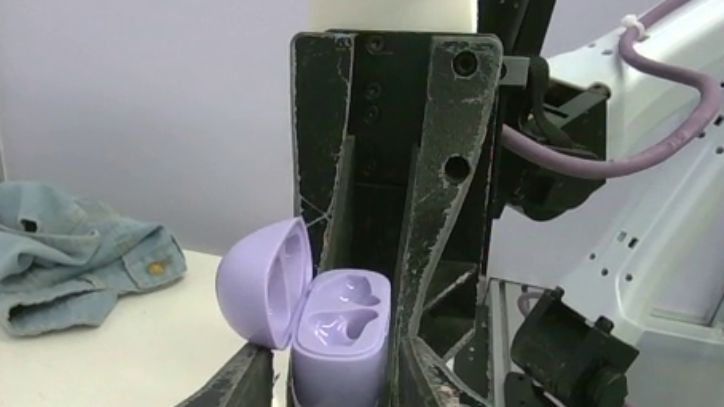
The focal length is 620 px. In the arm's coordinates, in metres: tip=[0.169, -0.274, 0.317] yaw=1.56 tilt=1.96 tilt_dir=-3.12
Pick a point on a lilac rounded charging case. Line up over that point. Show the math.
Lilac rounded charging case: at (330, 318)
Going straight down, the gripper lands at: (332, 350)
Gap right in the picture ≈ -0.001 m
Gap up in the picture ≈ 0.004 m
Picture right, in the arm's axes = (cos(yaw), sin(yaw)) = (cos(1.56), sin(1.56)) = (0.011, 1.000)
Picture up, in the arm's axes = (-sin(yaw), cos(yaw)) = (-1.000, 0.011)
Move = gap right * picture right + gap up * picture up = -0.001 * (0.011, 1.000) + 0.004 * (-1.000, 0.011) = (-0.004, -0.001) m
Target = tip + move = (0.169, -0.274) + (-0.004, -0.001) = (0.165, -0.275) m
Distance to move = sqrt((-0.004)^2 + (-0.001)^2) = 0.004 m
Lined up before moving (within 0.02 m)? 0.004 < 0.02, so yes
